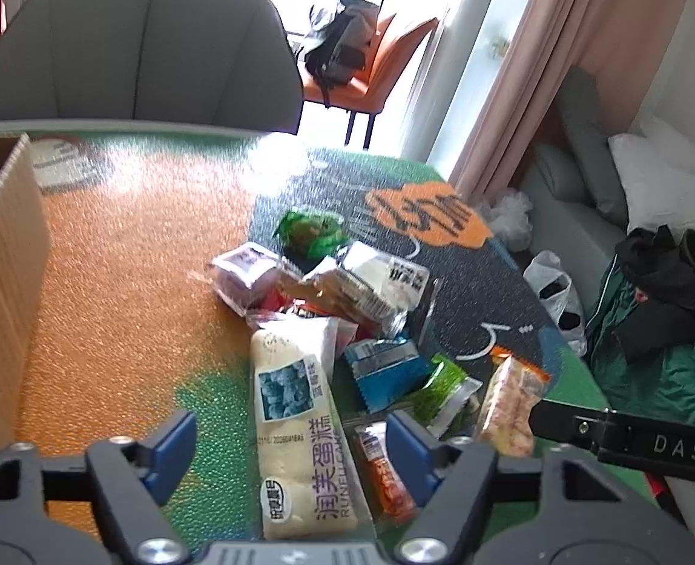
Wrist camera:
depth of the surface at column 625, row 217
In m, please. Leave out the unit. 1.65
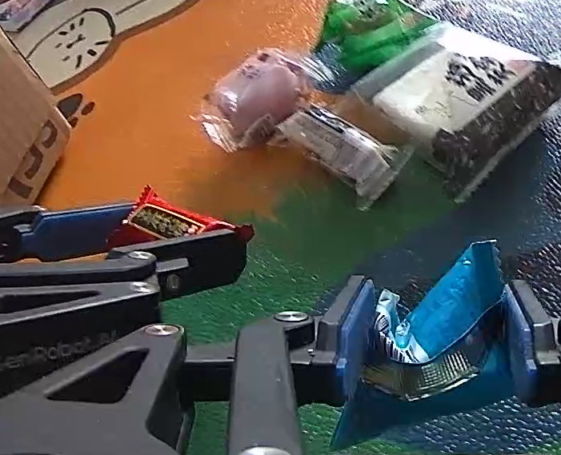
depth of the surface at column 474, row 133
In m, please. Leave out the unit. 0.19
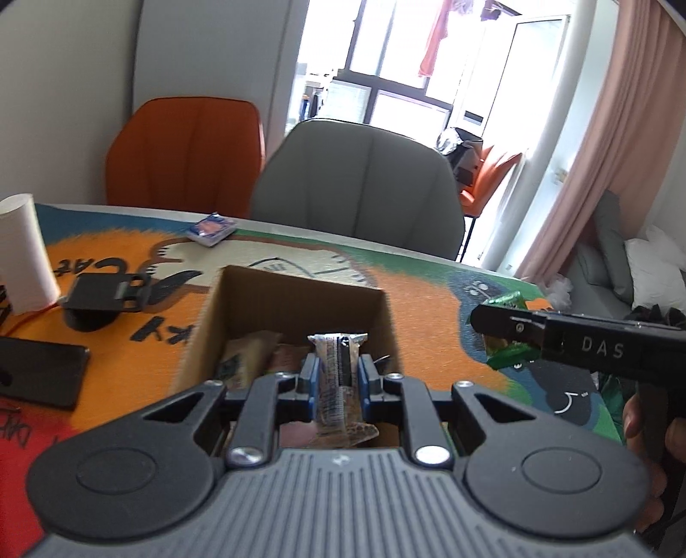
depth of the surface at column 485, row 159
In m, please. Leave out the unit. 1.80
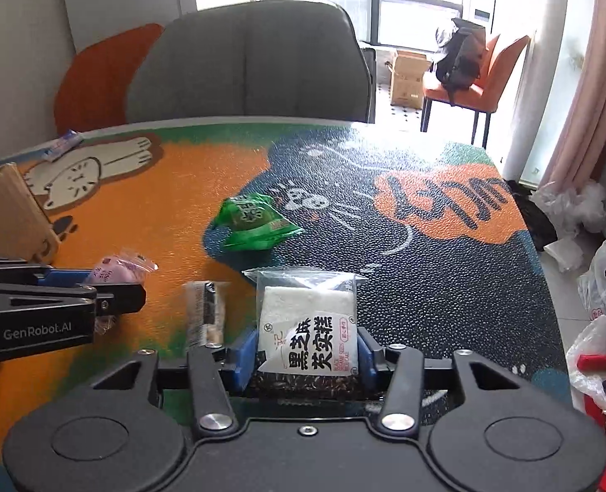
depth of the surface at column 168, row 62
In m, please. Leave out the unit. 0.48
